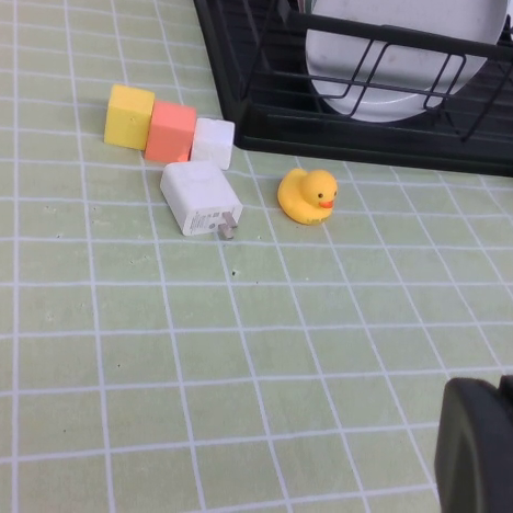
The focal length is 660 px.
Operator: Can you measure the rack near (509, 123) to the yellow toy near (128, 113)?
Robot: Approximately 41.7 cm.
Operator: I'm about to grab the white charger near (202, 200). How wide is it?
Robot: Approximately 4.9 cm.
Operator: Width of the yellow toy near (128, 113) please.
Robot: Approximately 3.3 cm.
Operator: Of the yellow rubber duck and the plate near (467, 13), which one is farther from the camera?
Robot: The plate.
